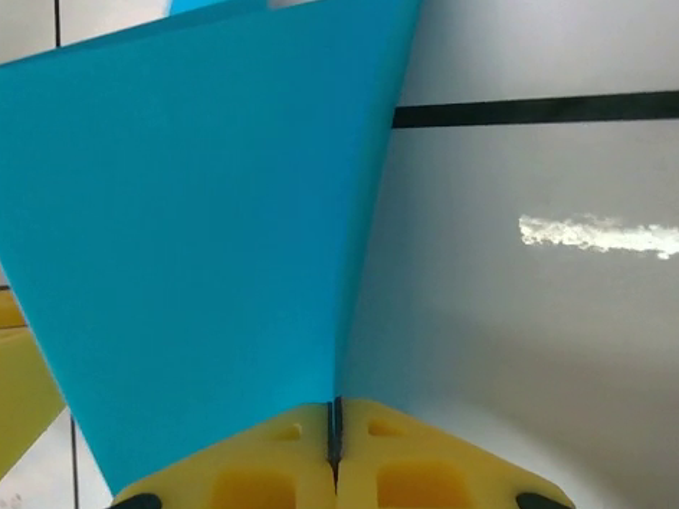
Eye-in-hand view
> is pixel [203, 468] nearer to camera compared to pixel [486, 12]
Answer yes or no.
yes
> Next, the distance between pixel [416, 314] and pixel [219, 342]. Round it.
about 4 cm
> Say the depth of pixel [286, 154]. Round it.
about 10 cm
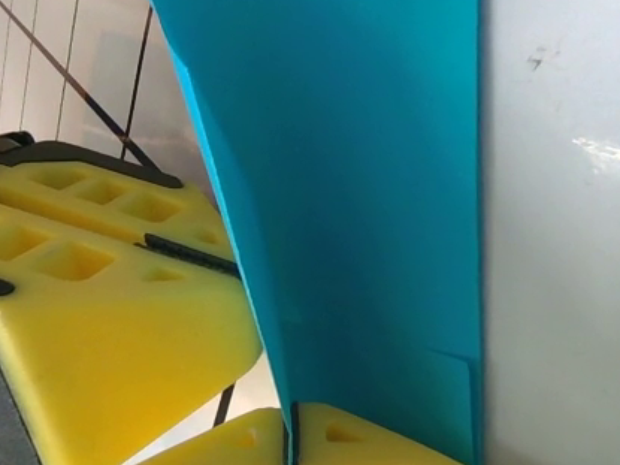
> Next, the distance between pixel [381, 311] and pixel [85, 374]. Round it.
about 4 cm
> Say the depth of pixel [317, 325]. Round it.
about 9 cm
